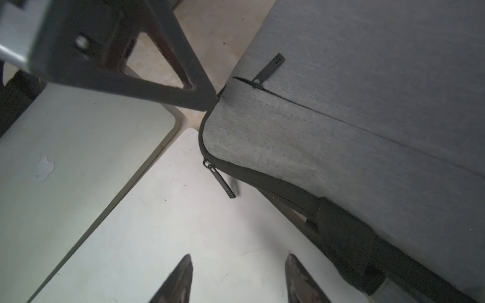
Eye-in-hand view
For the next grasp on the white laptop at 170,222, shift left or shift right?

Left, as far as I can tell.

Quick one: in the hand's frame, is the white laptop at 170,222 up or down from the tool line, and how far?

The gripper should go 3.8 centimetres down.

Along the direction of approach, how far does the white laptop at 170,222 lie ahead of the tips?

That'd be 5.7 centimetres.

